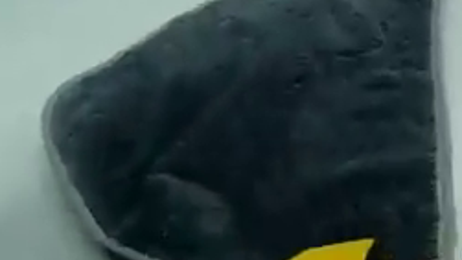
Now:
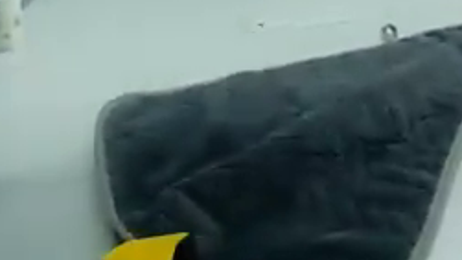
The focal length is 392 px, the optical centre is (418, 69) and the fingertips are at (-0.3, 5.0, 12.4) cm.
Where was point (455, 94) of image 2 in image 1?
out of view
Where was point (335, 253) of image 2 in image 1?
[356, 186]
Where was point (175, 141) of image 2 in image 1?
[131, 116]
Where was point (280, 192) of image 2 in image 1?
[272, 135]
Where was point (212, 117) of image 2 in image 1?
[163, 75]
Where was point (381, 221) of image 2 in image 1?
[391, 135]
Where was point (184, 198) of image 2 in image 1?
[173, 180]
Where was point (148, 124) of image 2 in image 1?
[95, 107]
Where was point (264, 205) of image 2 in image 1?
[259, 157]
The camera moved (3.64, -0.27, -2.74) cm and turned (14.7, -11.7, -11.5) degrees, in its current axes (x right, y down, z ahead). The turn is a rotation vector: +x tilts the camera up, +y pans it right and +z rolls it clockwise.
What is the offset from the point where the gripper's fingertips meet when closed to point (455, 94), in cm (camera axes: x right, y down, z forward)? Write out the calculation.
Same point in image 1: out of view, so can't triangulate
Estimated depth ≈ 36.6 cm
Right of the camera = (x − centre x) × depth / focal length = (455 − 418) × 36.6 / 392 = 3.5 cm
Down from the camera = (y − centre y) × depth / focal length = (94 − 69) × 36.6 / 392 = 2.3 cm
Offset = (right, down, depth) − fingertips = (3.5, 2.3, 36.6) − (-0.3, 5.0, 12.4) = (3.8, -2.7, 24.2) cm
Between the fingers? no
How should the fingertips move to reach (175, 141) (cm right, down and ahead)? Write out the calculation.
Same point in image 1: (131, 116)
Lens distortion: too large to triangulate
Estimated depth ≈ 24.8 cm
Right of the camera ≈ -18.1 cm
Down from the camera ≈ 5.3 cm
Offset = (right, down, depth) − fingertips = (-18.1, 5.3, 24.8) − (-0.3, 5.0, 12.4) = (-17.8, 0.3, 12.4) cm
Between the fingers? no
